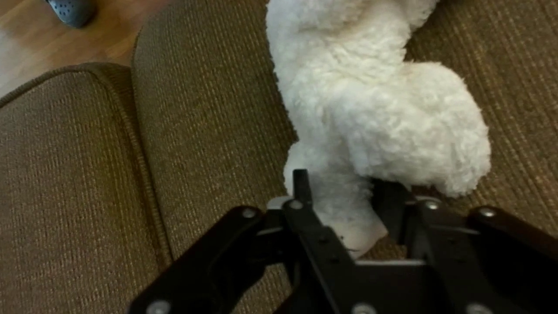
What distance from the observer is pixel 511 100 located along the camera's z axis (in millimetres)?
181

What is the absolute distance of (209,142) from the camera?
0.784ft

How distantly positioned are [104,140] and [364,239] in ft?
0.762

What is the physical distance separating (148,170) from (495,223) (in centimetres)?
25.3

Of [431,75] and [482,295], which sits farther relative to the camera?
[431,75]

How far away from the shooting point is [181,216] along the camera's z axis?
0.245 m

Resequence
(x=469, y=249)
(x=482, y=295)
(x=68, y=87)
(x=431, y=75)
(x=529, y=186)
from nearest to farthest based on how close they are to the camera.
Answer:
(x=482, y=295) < (x=469, y=249) < (x=431, y=75) < (x=529, y=186) < (x=68, y=87)

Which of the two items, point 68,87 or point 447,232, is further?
point 68,87

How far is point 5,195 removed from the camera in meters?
0.285

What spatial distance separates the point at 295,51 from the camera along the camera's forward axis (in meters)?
0.169

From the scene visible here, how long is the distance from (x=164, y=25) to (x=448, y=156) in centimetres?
25.0

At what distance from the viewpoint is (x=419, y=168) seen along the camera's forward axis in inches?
5.55

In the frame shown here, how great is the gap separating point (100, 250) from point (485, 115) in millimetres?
284

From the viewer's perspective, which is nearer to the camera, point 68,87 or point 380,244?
point 380,244

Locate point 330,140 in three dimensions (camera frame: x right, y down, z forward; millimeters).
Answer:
(24, -9, 157)

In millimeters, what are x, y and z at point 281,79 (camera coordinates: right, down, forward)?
(0, -43, 175)

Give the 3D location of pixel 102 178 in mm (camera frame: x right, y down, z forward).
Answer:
(-149, 17, 267)

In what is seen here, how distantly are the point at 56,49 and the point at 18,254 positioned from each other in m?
1.048

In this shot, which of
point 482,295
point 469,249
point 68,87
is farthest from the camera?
point 68,87

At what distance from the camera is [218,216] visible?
22.9 cm

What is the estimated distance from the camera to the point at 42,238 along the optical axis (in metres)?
0.266

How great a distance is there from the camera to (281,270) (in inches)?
8.12

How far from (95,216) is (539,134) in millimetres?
308
